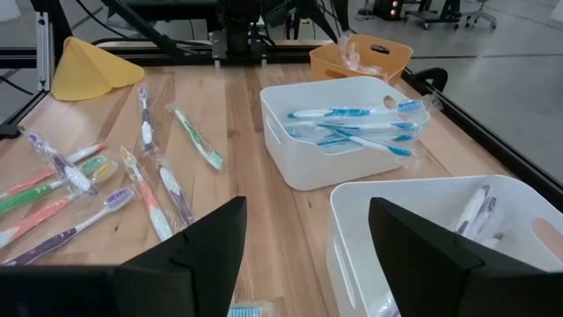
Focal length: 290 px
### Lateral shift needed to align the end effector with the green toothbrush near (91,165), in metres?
left by 0.250 m

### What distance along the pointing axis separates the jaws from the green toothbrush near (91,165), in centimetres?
around 23.4 cm

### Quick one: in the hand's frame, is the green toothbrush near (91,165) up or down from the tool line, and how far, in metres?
down by 0.077 m

